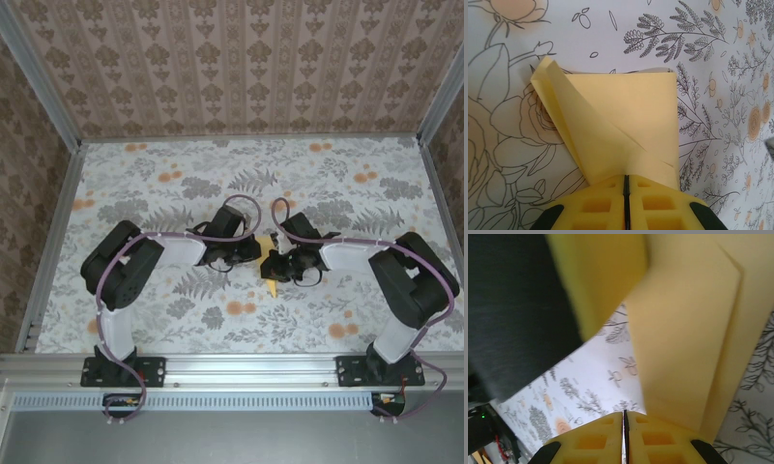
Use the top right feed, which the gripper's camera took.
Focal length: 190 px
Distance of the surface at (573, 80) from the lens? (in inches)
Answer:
I'd say 3 inches.
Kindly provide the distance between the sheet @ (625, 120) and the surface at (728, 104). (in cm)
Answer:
It's about 12 centimetres.
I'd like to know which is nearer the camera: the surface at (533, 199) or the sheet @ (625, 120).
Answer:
That's the surface at (533, 199).
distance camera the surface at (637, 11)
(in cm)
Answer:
Looks like 9 centimetres.
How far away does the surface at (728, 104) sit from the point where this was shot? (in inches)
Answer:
6 inches, roughly.
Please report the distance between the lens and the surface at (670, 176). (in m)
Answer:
0.12 metres.
